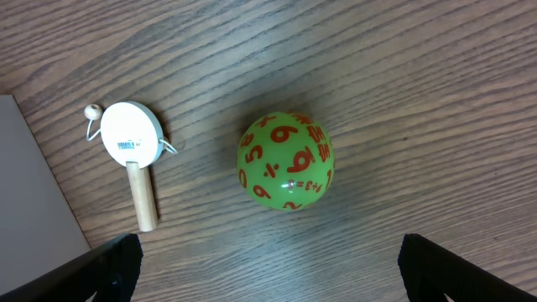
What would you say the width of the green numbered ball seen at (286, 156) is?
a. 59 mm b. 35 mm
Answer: a.
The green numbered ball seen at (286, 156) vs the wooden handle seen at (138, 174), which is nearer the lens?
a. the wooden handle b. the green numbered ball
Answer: b.
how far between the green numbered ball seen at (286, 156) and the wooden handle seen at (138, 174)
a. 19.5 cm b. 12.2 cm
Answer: b.
